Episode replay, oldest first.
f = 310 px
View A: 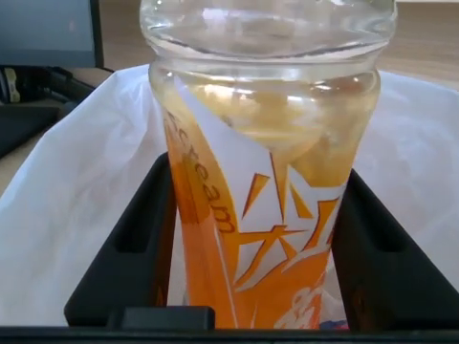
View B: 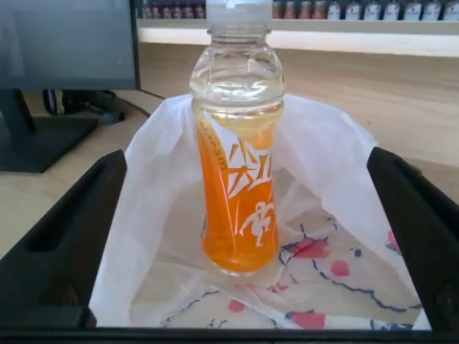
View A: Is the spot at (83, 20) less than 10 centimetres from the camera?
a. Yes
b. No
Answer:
b
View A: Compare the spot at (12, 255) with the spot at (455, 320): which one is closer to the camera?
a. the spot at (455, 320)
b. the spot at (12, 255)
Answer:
a
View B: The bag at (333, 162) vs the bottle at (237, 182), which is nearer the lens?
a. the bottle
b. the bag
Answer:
a
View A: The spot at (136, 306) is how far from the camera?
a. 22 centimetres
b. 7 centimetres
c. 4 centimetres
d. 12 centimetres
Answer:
b
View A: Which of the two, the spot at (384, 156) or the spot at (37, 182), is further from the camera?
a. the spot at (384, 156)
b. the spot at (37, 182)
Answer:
a
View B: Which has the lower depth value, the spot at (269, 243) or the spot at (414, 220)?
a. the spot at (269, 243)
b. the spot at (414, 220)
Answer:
b
